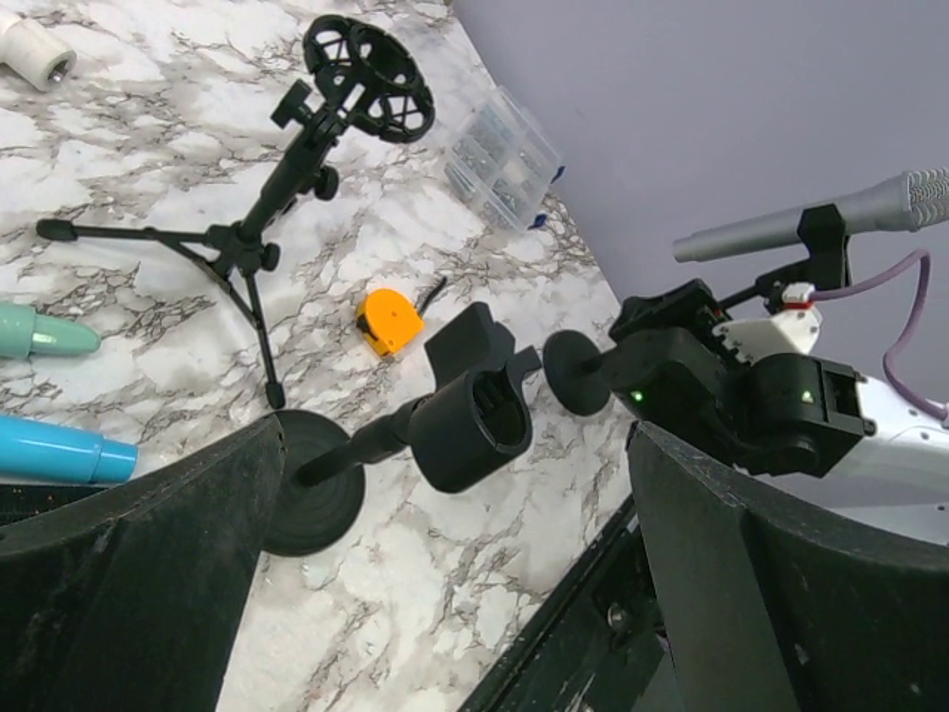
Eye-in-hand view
To push the green microphone @ x=27, y=333 off the nearer of the photo's left and right edges, which side of it do I poke, right or left?
right

Suppose the green microphone @ x=27, y=333 gets bumped rightward in the photo. Does that move it toward the centre?
yes

